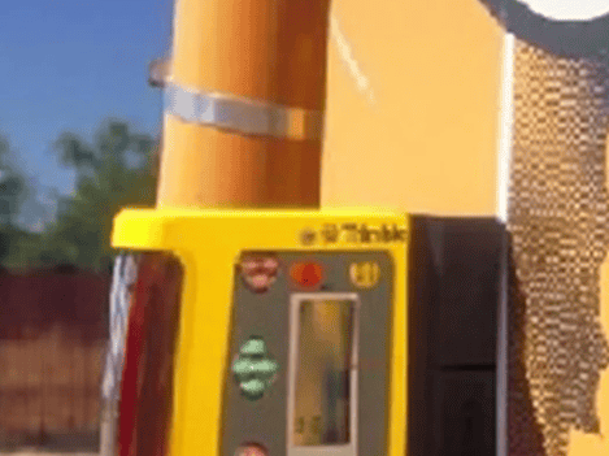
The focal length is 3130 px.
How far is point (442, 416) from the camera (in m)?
0.951
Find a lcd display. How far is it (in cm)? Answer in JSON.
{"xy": [322, 383], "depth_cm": 95.2}
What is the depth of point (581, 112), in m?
0.912
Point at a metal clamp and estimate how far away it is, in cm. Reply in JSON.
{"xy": [243, 114], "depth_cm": 98.3}
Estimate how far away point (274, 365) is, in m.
0.945
